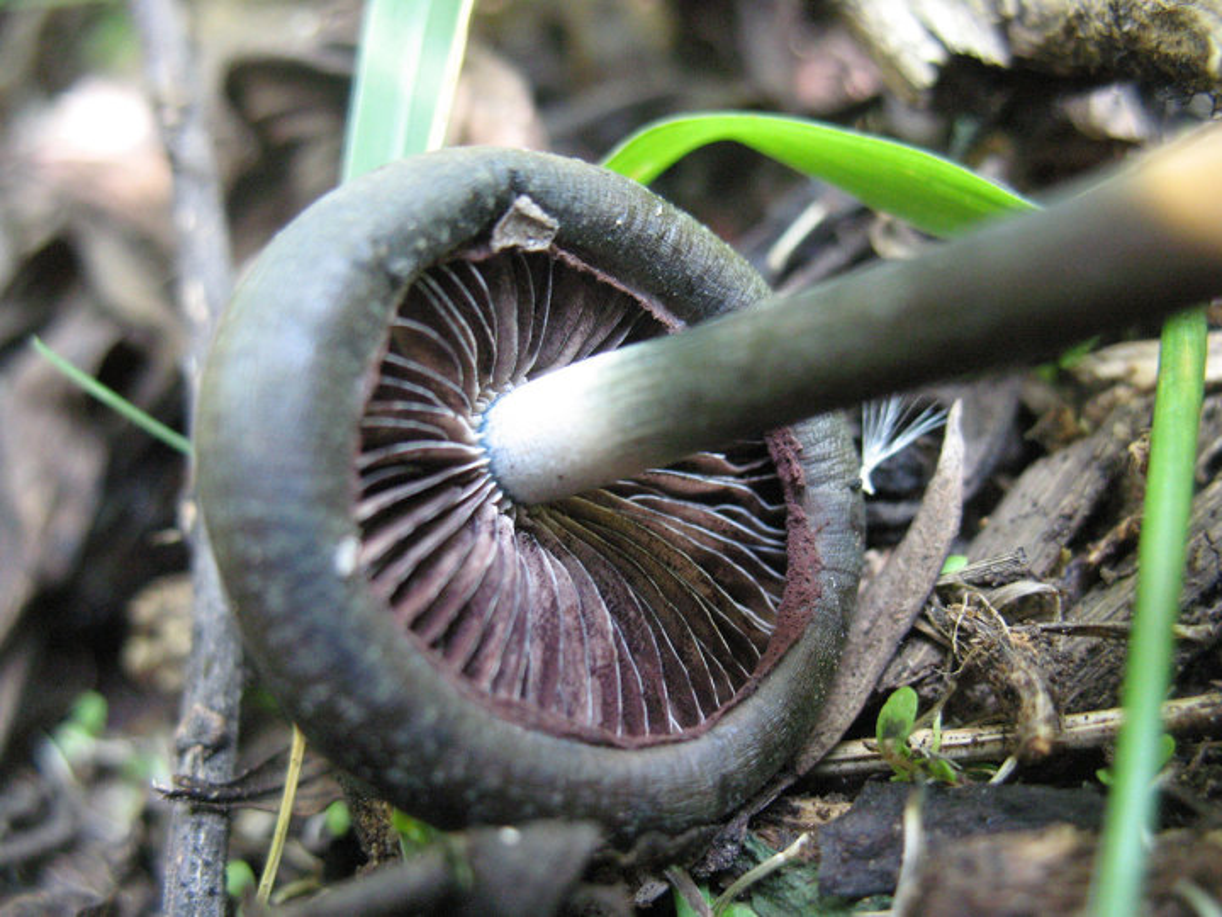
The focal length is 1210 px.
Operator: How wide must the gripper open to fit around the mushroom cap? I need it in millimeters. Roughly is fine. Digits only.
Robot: 31
